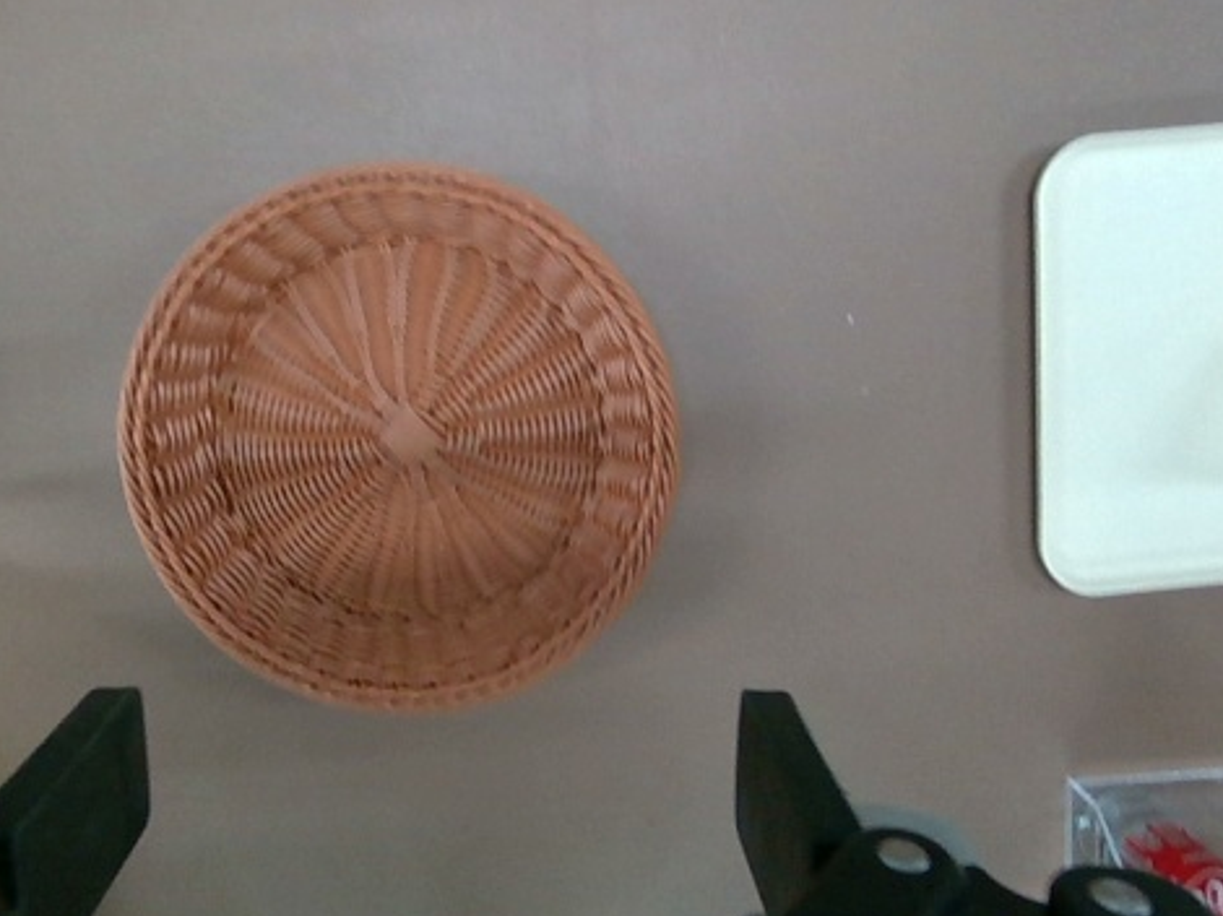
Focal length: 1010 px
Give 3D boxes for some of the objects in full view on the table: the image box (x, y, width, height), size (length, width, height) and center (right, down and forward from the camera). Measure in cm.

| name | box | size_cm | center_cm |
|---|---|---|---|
| round wicker basket | [120, 164, 557, 546] | [28.2, 28.1, 5.6] | [-11.4, -1.2, 54.9] |

